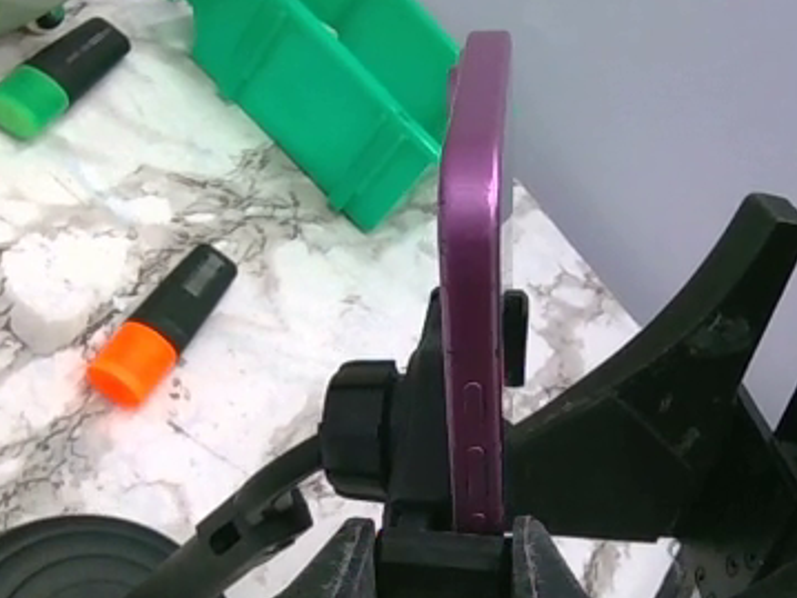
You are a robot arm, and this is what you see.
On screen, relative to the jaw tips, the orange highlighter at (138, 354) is higher.
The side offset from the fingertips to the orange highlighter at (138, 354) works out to 14 cm to the left.
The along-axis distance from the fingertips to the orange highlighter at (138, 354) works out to 18 cm.
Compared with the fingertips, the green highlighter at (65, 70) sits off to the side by 20 cm to the left.
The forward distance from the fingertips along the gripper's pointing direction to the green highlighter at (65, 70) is 32 cm.
